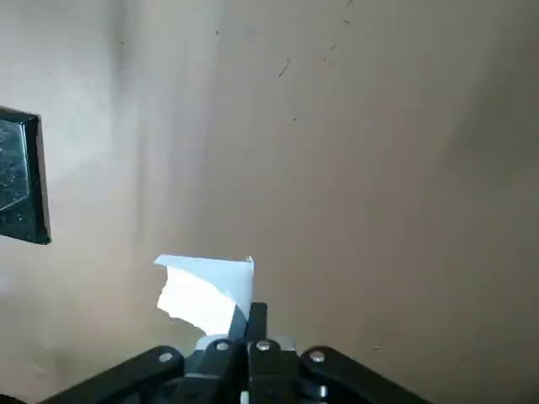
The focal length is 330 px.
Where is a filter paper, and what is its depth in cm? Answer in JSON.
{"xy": [207, 290], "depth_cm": 17.6}
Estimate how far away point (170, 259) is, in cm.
20.3
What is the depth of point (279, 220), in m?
0.462
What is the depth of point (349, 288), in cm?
50.1
